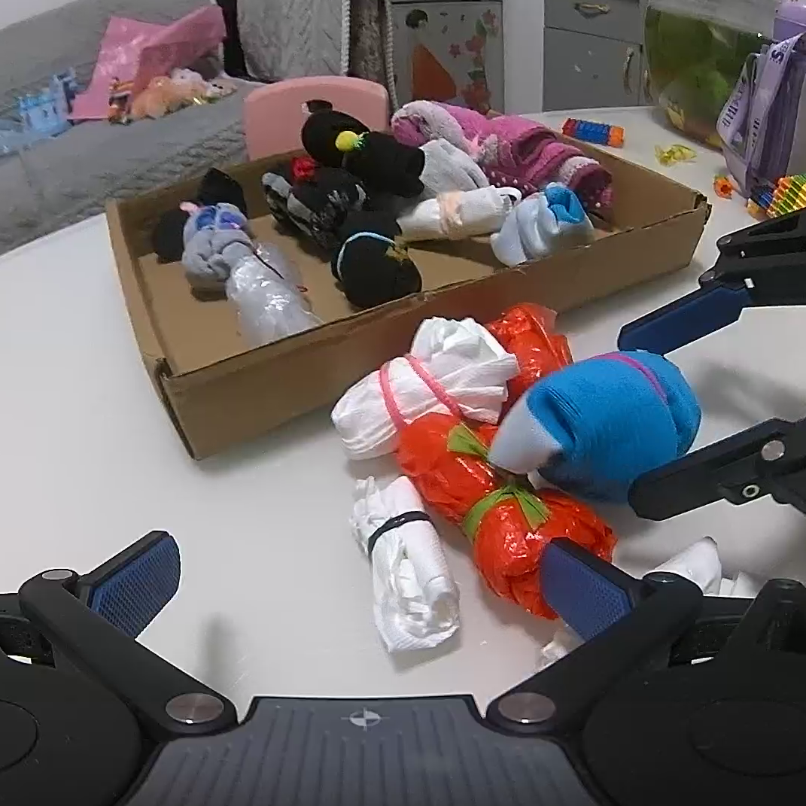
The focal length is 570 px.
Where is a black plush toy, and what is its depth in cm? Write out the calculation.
Location: (375, 269)
Endpoints: (334, 275), (400, 244)
Size in the image = sqrt((400 - 334)^2 + (275 - 244)^2) = 73 px
Real size: about 3.5 cm
Depth = focal length * real size / size in the image = 570 * 3.5 / 73 = 27.3 cm
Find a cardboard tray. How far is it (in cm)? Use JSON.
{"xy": [225, 392], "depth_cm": 20.5}
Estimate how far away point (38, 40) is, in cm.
105.9
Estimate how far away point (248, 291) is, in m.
0.241
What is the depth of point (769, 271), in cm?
16.6
